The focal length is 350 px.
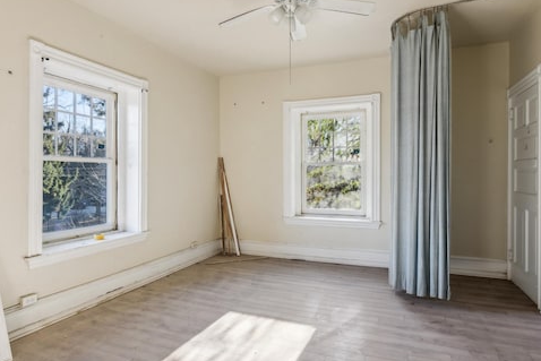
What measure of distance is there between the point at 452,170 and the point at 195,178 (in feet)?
10.3

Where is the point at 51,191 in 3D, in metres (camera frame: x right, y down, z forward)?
(-1.88, 0.10, 2.88)

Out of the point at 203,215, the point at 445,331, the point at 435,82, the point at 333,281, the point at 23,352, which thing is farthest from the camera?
the point at 203,215

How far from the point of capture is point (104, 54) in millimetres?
3111

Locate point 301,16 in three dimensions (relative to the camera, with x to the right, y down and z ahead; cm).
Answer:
(23, -123, 259)

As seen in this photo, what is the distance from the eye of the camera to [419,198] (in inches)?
125

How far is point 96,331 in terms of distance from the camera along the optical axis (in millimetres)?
2518

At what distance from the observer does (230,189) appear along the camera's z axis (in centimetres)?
511

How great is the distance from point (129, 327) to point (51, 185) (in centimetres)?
138

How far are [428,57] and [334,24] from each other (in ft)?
2.98

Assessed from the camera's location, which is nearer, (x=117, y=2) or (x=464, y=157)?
(x=117, y=2)

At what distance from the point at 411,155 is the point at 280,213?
6.92ft

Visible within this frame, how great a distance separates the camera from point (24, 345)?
2.27 meters

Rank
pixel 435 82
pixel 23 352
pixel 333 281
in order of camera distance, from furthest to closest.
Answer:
pixel 333 281 > pixel 435 82 > pixel 23 352

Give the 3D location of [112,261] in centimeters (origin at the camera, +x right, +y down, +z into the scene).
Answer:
(-151, 78, 326)

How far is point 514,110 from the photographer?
376cm

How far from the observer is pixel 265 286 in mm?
3602

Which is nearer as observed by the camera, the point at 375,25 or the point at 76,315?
the point at 76,315

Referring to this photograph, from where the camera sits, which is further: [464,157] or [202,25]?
[464,157]

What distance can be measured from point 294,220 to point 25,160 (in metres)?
3.22

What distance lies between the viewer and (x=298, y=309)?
119 inches

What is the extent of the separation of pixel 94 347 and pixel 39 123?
167 centimetres

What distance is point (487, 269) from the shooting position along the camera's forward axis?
13.3 ft
